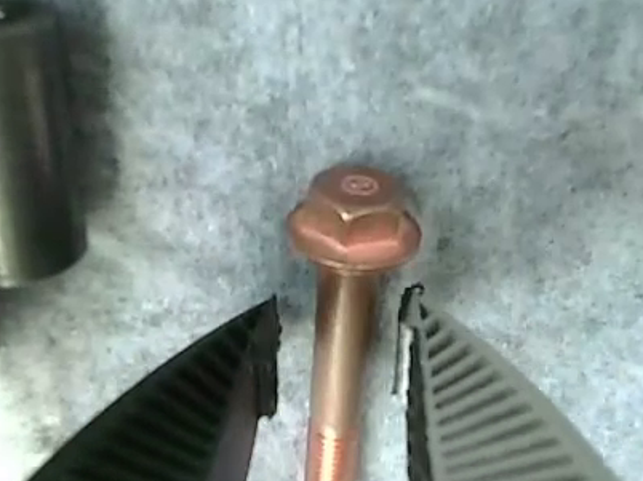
- What depth does the camera see pixel (179, 114) at (inches)?
- About 4 inches.
- From the camera, how far is pixel (207, 363) (inches)?
- It's roughly 4 inches from the lens.
- Could you estimate how far the copper bolt is from the camera (inches)?
- Looks like 5 inches.
